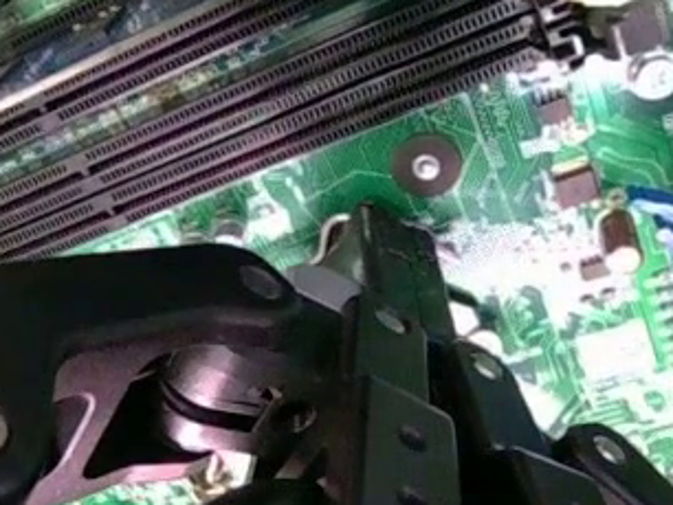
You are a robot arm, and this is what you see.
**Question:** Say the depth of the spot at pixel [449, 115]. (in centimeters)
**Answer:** Approximately 14.6 cm.

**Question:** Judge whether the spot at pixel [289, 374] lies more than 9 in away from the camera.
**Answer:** nope

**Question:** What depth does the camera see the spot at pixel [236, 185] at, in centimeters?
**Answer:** Roughly 15.4 cm from the viewpoint.

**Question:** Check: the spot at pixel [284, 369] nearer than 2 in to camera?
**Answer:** nope

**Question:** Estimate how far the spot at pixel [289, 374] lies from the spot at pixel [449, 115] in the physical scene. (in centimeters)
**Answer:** I'd say 5.7 cm.

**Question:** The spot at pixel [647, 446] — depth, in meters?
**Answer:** It's roughly 0.182 m from the lens.

